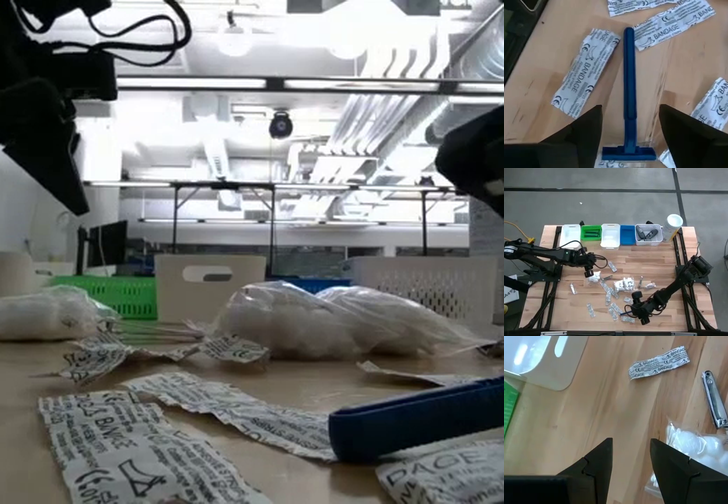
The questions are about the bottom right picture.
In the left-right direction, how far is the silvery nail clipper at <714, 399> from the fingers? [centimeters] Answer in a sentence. For the fingers to line up with the silvery nail clipper at <714, 399>, the hand should shift 11.3 centimeters right.
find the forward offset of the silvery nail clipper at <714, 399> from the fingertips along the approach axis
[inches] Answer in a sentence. The axial distance from the jaws to the silvery nail clipper at <714, 399> is 3.7 inches.
